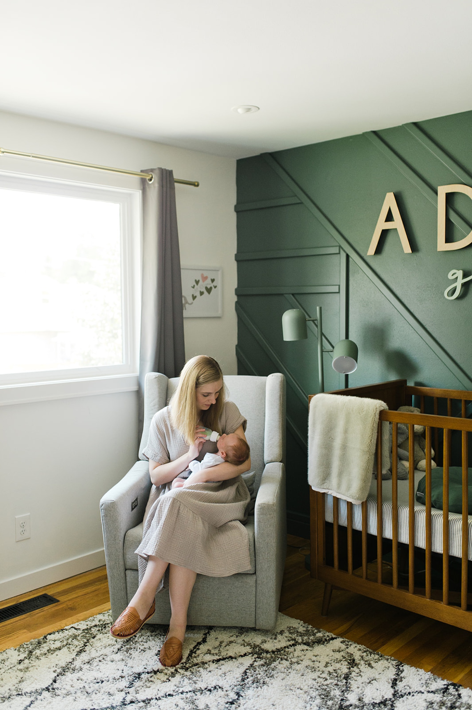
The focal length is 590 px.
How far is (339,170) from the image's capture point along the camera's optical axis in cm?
325

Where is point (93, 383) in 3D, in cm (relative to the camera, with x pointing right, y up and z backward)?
(-74, -15, -306)

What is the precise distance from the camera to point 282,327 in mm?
3508

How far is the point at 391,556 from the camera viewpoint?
279cm

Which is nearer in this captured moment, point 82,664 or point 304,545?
point 82,664

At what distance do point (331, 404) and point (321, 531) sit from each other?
59 centimetres

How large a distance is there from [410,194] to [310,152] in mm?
683

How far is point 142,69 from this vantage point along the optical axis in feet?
7.49

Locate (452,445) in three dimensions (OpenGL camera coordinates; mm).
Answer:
(1050, -439, -2883)

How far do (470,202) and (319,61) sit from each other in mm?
1038

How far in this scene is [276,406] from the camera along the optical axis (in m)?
2.83

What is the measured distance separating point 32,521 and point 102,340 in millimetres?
986

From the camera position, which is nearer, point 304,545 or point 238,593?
point 238,593

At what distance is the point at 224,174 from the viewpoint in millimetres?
3688

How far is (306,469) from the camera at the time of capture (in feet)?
11.5

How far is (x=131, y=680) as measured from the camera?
208 centimetres

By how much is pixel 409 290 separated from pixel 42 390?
6.20 ft

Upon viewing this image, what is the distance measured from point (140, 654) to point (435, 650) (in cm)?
112

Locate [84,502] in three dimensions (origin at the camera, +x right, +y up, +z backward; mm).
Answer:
(-788, -765, -3088)

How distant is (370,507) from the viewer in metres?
2.41

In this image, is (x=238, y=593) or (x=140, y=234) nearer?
(x=238, y=593)
